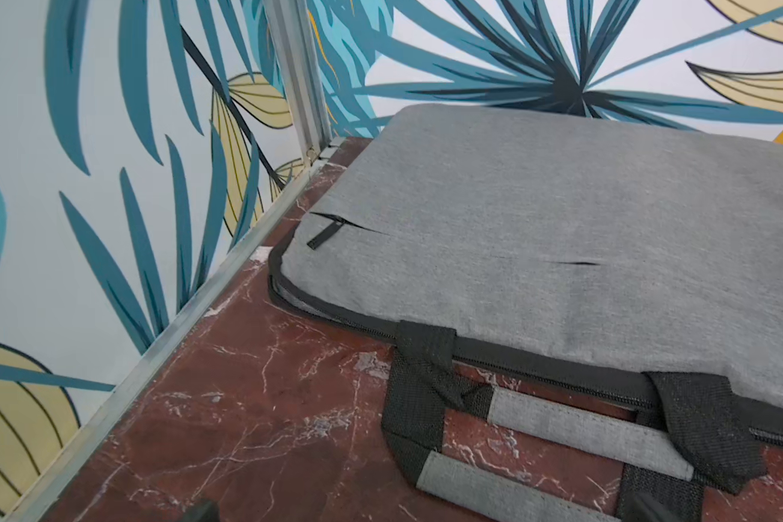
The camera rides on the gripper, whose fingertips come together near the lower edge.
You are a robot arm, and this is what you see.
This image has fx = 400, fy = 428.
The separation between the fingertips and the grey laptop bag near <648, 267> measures 8.9 inches.
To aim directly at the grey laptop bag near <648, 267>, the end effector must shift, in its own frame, down.
